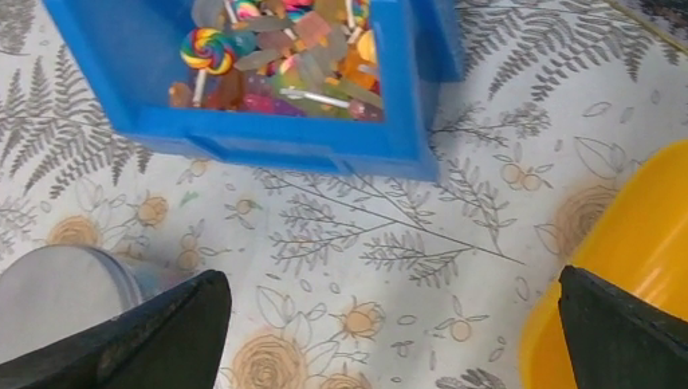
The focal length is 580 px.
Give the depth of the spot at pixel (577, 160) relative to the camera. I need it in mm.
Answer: 260
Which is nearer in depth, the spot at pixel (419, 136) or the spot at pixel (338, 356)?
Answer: spot at pixel (419, 136)
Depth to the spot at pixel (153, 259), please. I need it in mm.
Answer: 328
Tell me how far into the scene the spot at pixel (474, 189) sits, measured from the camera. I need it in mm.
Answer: 274
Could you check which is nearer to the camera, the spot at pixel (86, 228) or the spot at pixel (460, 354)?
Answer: spot at pixel (460, 354)
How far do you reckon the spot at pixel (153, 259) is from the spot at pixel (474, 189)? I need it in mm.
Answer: 179
